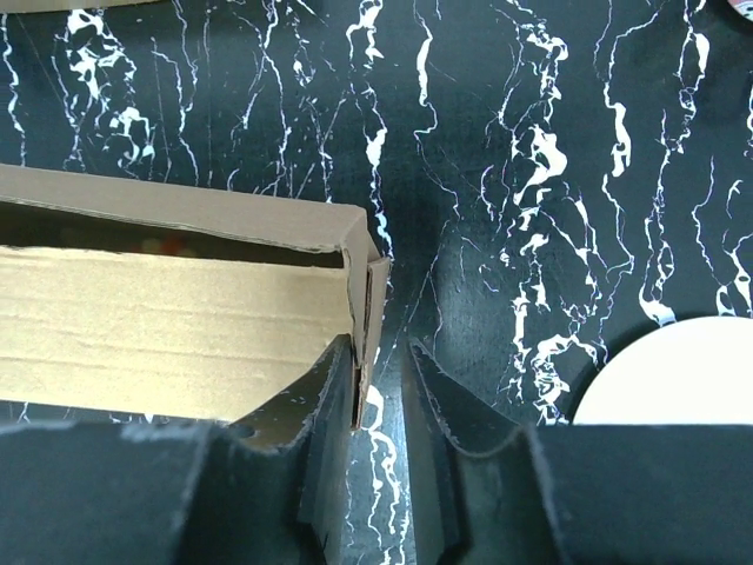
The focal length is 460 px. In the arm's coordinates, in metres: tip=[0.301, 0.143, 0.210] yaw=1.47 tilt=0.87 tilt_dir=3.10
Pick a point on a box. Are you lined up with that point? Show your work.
Box: pixel (197, 332)
Going straight down, the gripper lands at: (401, 313)
Offset right in the picture ~ -0.069 m
Offset up in the picture ~ 0.004 m
Picture right, in the arm's axes = (cos(yaw), sin(yaw)) = (cos(1.47), sin(1.47)) = (0.101, 0.995)
Picture up, in the arm's axes = (-sin(yaw), cos(yaw)) = (-0.995, 0.101)
Move = offset right * picture right + offset up * picture up = -0.069 * (0.101, 0.995) + 0.004 * (-0.995, 0.101) = (-0.011, -0.068) m
Goal = tip + move = (0.301, 0.143) + (-0.011, -0.068) = (0.290, 0.075) m
Length of the move = sqrt((-0.011)**2 + (-0.068)**2) = 0.069 m
Lined up (within 0.02 m)? 0.069 >= 0.02, so no
